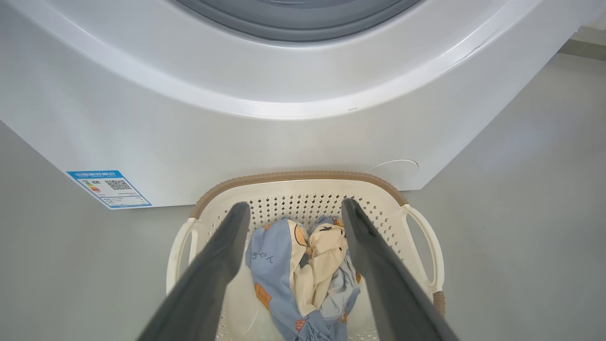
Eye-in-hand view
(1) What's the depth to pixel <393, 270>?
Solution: 6.9 cm
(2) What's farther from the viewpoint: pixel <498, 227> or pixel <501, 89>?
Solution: pixel <498, 227>
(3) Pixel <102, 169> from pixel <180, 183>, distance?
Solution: 9.2 cm
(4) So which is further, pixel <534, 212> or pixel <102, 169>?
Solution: pixel <534, 212>
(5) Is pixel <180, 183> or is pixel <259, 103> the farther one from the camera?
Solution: pixel <180, 183>
